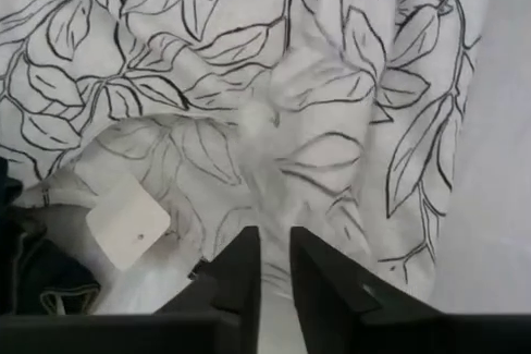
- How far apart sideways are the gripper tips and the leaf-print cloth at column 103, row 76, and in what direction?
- It's 93 mm to the left.
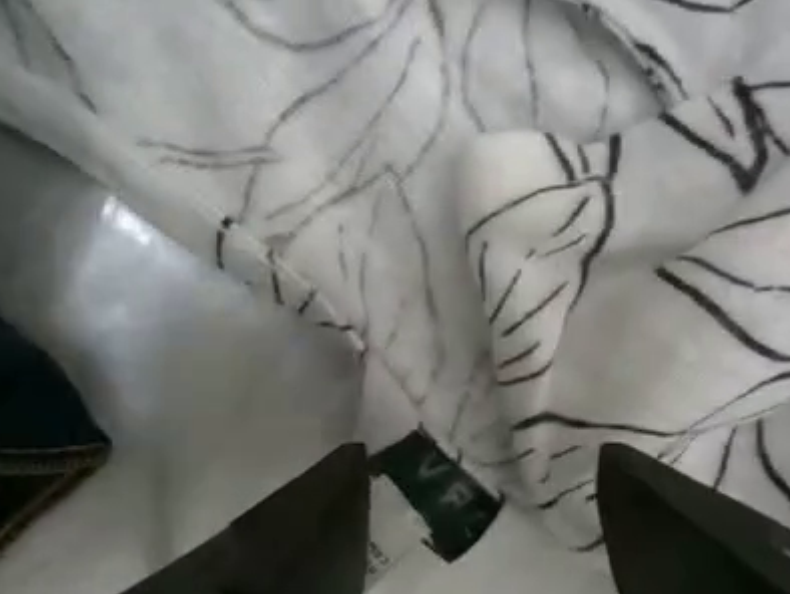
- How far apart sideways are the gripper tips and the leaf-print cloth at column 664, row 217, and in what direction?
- It's 34 mm to the right.
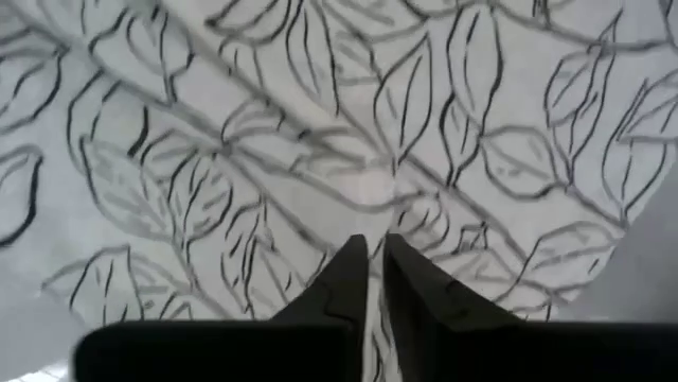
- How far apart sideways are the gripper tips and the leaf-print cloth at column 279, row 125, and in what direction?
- It's 37 mm to the left.
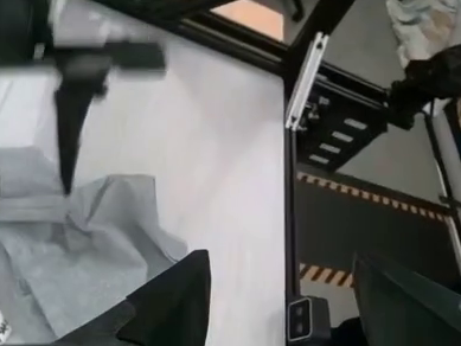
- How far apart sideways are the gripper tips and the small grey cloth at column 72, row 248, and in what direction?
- It's 187 mm to the left.
